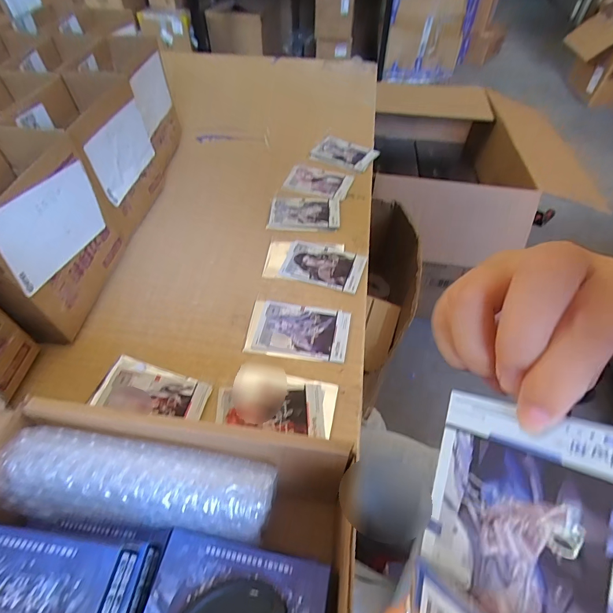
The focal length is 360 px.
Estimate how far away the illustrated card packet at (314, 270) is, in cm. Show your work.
Opposite edges: (266, 254), (363, 273)
Physical size ~ 12.6 cm
Size in pixels = sqrt((363 - 266)**2 + (273 - 254)**2) = 99 px
Distance = focal length * physical size / size in pixels = 360 * 12.6 / 99 = 45.8 cm
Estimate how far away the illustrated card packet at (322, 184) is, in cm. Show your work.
Opposite edges: (287, 175), (349, 189)
Physical size ~ 10.0 cm
Size in pixels = sqrt((349 - 287)**2 + (189 - 175)**2) = 64 px
Distance = focal length * physical size / size in pixels = 360 * 10.0 / 64 = 56.2 cm
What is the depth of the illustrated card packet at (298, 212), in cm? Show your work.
Opposite edges: (269, 213), (340, 215)
Physical size ~ 10.3 cm
Size in pixels = sqrt((340 - 269)**2 + (215 - 213)**2) = 71 px
Distance = focal length * physical size / size in pixels = 360 * 10.3 / 71 = 52.2 cm
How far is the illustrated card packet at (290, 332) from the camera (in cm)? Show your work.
Opposite edges: (248, 325), (347, 340)
Physical size ~ 11.0 cm
Size in pixels = sqrt((347 - 248)**2 + (340 - 325)**2) = 100 px
Distance = focal length * physical size / size in pixels = 360 * 11.0 / 100 = 39.6 cm
